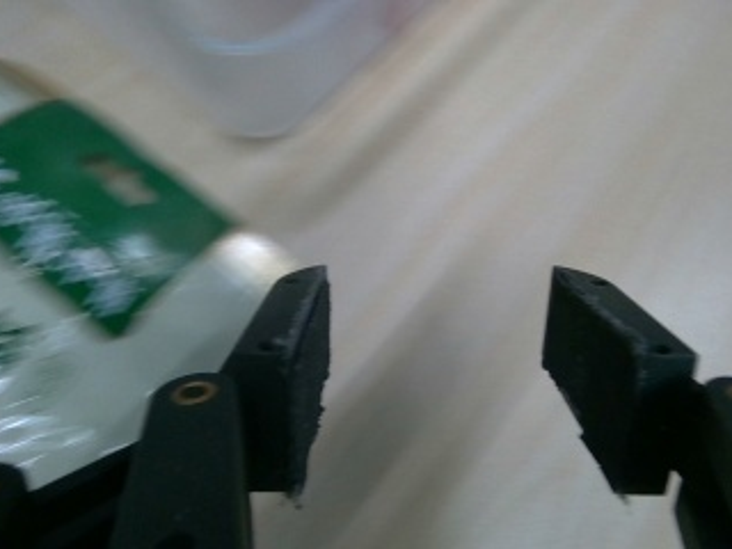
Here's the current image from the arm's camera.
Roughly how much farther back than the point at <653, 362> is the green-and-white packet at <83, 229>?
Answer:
8.3 centimetres
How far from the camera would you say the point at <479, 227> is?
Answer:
16.8 centimetres
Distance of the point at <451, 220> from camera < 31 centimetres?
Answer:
yep
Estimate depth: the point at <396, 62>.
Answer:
19.0 centimetres
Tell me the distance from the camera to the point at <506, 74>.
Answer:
19.0 centimetres
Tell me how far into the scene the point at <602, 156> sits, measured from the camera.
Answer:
17.9 centimetres
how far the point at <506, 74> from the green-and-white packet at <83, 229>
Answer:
15.7 centimetres
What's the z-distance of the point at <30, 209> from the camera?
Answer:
15.1 centimetres
